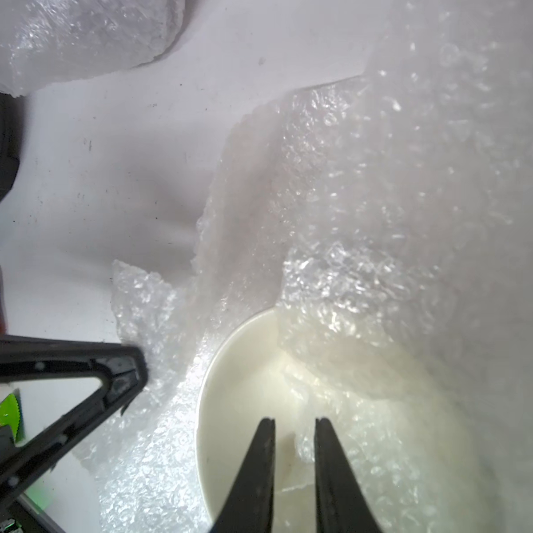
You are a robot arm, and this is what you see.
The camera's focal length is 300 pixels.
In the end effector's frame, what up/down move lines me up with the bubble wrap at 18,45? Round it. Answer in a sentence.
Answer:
It's 12 cm up in the gripper's frame.
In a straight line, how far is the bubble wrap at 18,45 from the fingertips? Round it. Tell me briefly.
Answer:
26 cm away.
